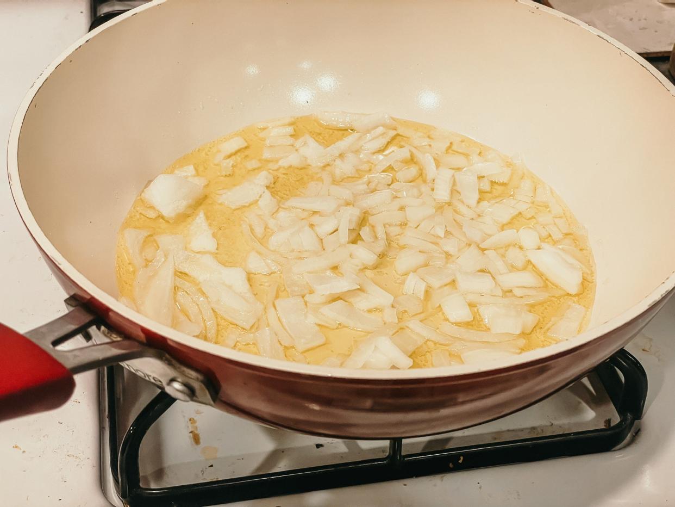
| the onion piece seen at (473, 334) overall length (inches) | 1.3 |
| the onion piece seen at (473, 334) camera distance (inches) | 16.2 |
